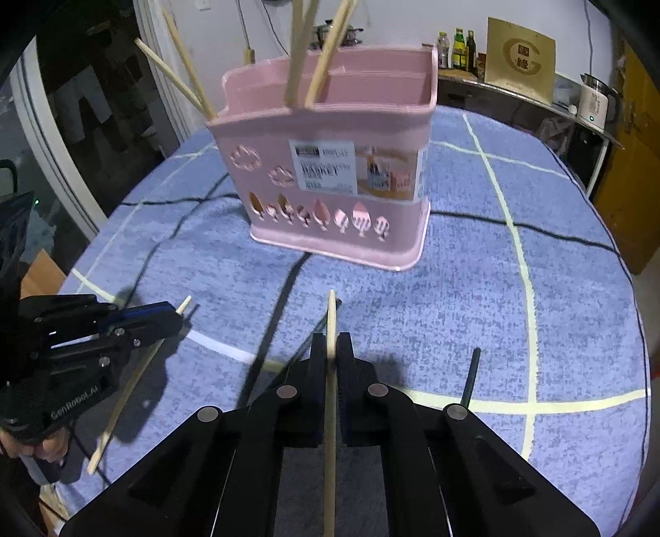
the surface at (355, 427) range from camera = 7 centimeters.
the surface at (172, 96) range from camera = 77 centimeters.
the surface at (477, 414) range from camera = 10 centimeters.
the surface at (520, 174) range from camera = 23 centimeters.
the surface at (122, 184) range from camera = 226 centimeters.
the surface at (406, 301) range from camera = 15 centimeters.
